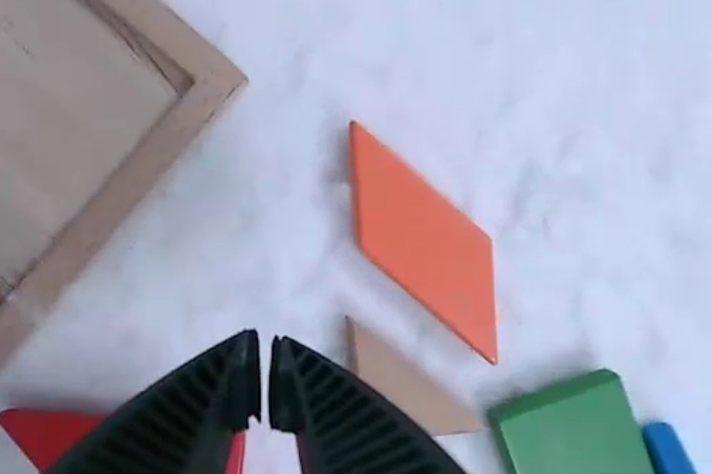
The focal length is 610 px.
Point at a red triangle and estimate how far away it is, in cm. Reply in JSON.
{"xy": [42, 433], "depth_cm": 16.7}
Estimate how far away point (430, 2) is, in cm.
16.7
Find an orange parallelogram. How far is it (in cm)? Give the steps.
Location: (411, 230)
Opposite edges: (393, 277), (454, 206)
Size in the image = sqrt((454 - 393)^2 + (277 - 206)^2) = 94 px
Actual size: about 2.5 cm
Distance = focal length * actual size / size in the image = 610 * 2.5 / 94 = 16.2 cm
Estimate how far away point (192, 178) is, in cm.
16.9
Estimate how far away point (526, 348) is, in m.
0.172
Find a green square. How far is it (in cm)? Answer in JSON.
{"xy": [568, 438], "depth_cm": 16.4}
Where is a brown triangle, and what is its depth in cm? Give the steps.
Location: (423, 399)
Opposite edges: (349, 341), (464, 432)
Size in the image = sqrt((464 - 349)^2 + (432 - 341)^2) = 147 px
Actual size: about 4.0 cm
Distance = focal length * actual size / size in the image = 610 * 4.0 / 147 = 16.6 cm
